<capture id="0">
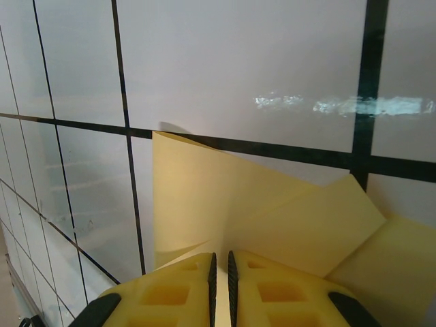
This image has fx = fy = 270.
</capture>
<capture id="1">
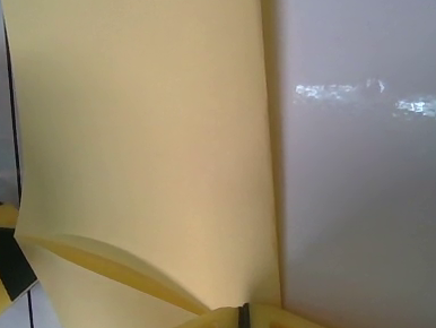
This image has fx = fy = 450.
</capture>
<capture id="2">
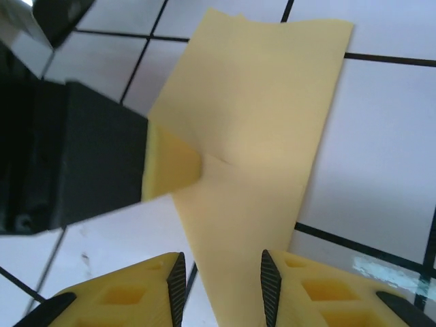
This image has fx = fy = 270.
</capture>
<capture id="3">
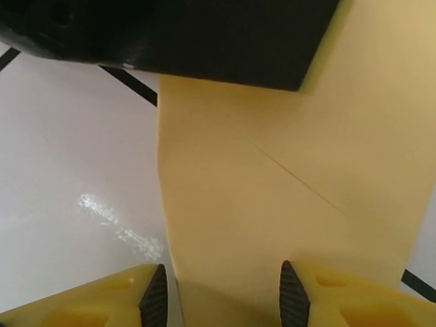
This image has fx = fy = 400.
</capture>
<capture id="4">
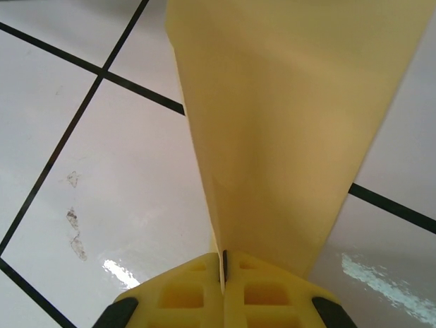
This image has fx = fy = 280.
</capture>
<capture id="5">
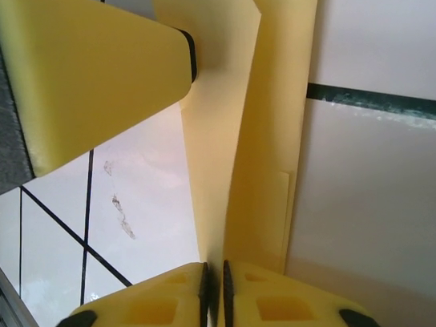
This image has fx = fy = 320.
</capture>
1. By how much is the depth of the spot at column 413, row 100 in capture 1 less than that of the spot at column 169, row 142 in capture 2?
2.3 in
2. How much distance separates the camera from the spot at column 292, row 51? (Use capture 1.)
3.1 in
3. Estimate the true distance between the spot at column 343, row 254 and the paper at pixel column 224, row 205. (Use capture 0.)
1.5 in
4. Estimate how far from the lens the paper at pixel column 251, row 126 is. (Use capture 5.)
3.6 in
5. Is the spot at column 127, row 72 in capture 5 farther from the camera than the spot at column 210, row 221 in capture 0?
no
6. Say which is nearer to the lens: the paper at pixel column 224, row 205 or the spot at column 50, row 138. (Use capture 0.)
the paper at pixel column 224, row 205
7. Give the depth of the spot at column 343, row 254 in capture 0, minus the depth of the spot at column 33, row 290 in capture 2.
-4.4 in
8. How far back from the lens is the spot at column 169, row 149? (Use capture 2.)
4.8 in
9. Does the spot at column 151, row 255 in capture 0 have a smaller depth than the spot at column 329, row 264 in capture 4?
no
